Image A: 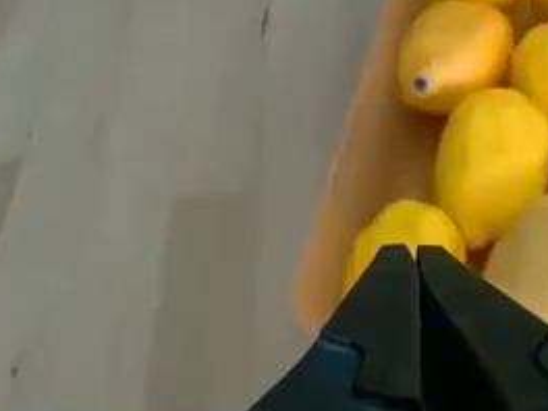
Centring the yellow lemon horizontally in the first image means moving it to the left.
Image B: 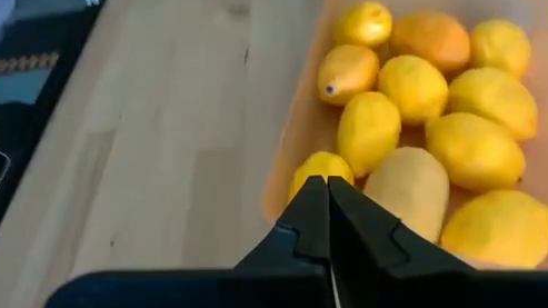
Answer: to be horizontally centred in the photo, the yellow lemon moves left.
